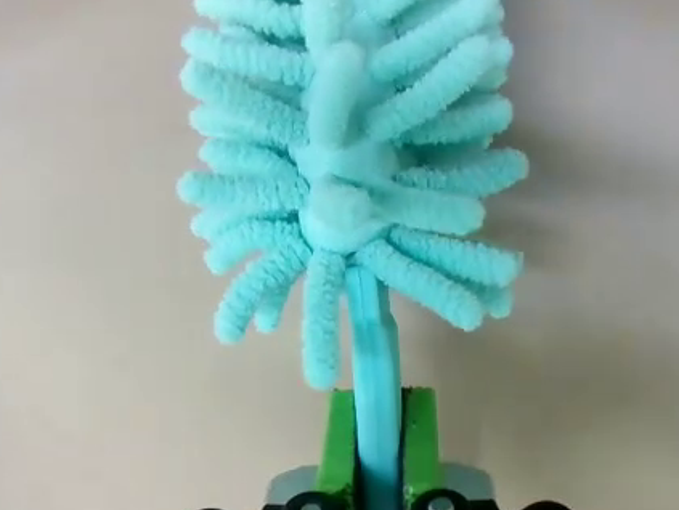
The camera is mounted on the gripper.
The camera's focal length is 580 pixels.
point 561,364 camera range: 7.5 inches
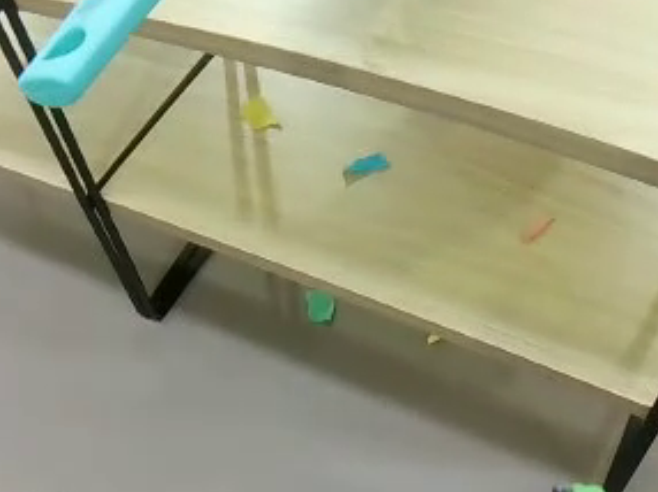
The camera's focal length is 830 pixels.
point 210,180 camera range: 22.4 inches
